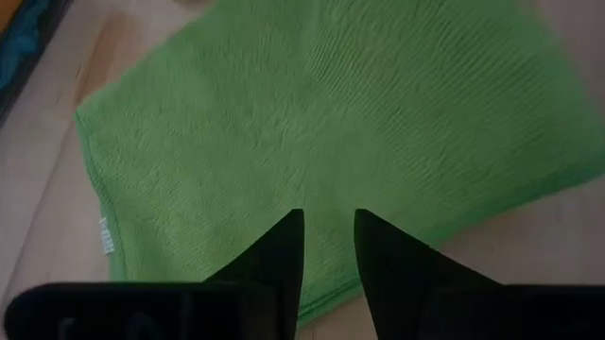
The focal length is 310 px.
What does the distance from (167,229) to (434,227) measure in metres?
0.137

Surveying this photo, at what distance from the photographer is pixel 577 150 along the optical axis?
125 millimetres

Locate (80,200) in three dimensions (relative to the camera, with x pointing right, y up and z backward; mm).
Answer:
(-142, -18, -192)

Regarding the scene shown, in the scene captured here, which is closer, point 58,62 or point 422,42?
point 422,42

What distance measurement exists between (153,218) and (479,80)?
7.22 inches

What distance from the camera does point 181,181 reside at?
0.571ft

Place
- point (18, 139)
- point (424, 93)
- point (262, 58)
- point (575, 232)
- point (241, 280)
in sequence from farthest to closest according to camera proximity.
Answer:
point (18, 139)
point (262, 58)
point (424, 93)
point (575, 232)
point (241, 280)

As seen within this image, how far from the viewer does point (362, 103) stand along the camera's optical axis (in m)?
0.155

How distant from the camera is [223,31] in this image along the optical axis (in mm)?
191

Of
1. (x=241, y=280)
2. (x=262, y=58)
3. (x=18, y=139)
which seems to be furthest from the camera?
(x=18, y=139)

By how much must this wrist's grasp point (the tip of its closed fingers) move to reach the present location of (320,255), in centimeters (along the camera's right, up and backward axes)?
(-0.3, -1.9, -3.3)

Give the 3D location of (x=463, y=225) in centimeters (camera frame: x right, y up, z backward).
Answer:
(6.7, -2.2, -12.9)

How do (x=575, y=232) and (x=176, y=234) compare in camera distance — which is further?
(x=176, y=234)

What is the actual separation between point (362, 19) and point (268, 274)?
0.147 meters

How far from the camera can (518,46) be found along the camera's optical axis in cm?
13.9

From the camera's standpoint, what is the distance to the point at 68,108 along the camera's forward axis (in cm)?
22.0

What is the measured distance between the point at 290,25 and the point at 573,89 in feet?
0.460

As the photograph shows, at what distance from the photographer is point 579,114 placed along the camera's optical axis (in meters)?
0.127

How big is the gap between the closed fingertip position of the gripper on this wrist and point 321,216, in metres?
0.038

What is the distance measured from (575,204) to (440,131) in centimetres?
5.9

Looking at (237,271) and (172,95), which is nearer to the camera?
(237,271)

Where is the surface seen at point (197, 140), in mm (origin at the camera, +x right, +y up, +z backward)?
(-63, 19, -178)

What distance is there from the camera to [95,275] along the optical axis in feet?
0.568

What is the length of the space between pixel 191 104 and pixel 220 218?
0.073 meters

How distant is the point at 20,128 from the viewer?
22.7 cm

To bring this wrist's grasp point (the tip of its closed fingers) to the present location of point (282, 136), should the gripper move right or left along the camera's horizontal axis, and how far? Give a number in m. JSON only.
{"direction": "left", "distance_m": 0.022}

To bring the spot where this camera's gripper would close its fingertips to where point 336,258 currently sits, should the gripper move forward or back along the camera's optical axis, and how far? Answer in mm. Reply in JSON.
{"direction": "forward", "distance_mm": 31}
